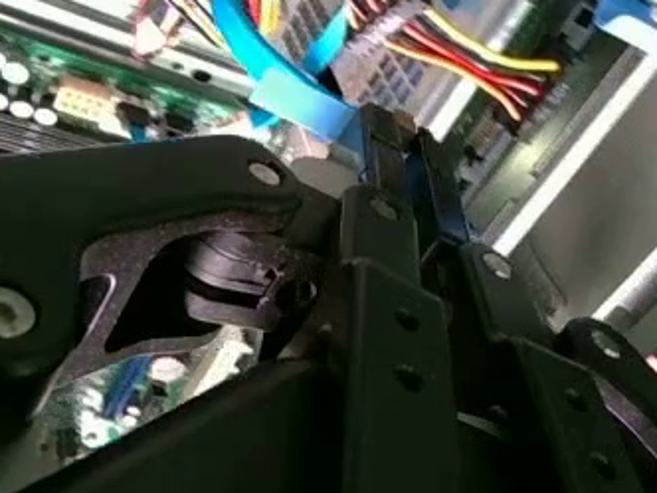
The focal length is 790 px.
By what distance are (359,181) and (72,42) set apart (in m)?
0.212

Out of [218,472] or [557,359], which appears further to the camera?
[557,359]

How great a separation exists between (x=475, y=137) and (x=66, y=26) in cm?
18.3

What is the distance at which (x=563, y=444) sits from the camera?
0.085 metres

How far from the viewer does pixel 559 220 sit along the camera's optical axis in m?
0.299

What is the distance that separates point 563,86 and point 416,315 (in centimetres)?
11.0

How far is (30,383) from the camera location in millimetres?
69

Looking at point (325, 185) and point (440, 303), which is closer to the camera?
point (440, 303)

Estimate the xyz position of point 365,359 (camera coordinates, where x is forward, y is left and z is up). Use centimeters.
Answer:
(8.4, -0.4, -1.2)

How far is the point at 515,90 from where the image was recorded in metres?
0.190

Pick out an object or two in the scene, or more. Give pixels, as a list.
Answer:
- light-blue cable (242, 28)

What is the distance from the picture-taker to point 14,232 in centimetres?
8.0

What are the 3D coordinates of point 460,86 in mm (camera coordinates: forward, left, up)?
(198, -34, 41)

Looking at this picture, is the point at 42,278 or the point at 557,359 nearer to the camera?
the point at 42,278

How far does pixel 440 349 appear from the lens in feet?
0.300

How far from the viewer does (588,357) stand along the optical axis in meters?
0.116

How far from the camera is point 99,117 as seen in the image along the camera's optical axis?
0.317 metres
